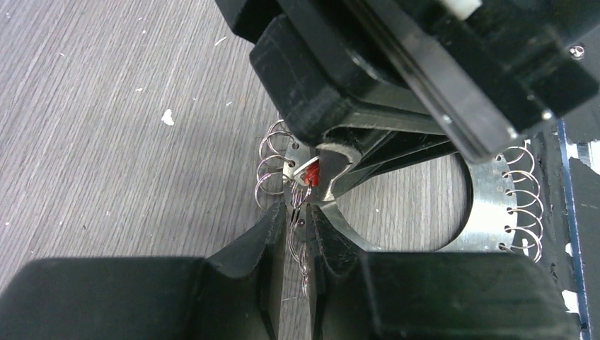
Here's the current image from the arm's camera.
> Of point 590,187 and point 135,222, which has the smaller depth?
(A) point 590,187 (B) point 135,222
B
> Taking depth into account, what's the distance between point 89,293 and point 538,158?
(A) 15.4 cm (B) 24.6 cm (C) 6.0 cm (D) 9.6 cm
B
> i need the depth for point 21,248
(A) 8.0 cm (B) 15.4 cm
B
